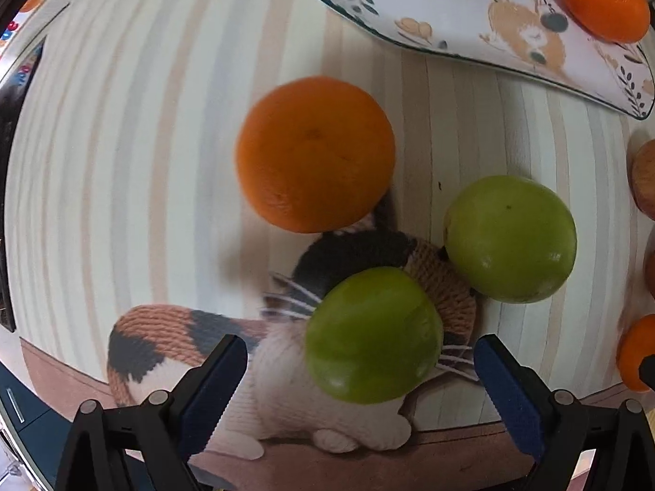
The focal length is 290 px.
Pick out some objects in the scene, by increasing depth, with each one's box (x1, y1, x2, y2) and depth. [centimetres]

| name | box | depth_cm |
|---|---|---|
| orange fruit | [236, 76, 395, 233] | 8.5 |
| green apple | [444, 176, 577, 303] | 9.0 |
| green apple | [305, 267, 444, 404] | 9.6 |

